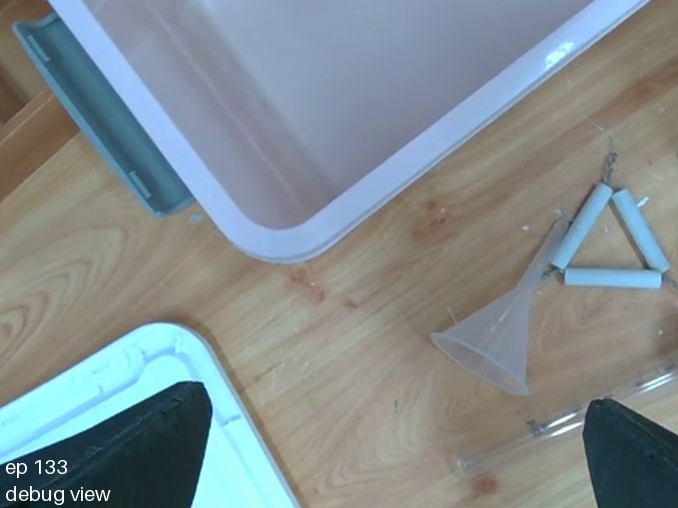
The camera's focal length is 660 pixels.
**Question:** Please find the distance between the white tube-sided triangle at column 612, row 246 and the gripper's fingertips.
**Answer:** 28.3 cm

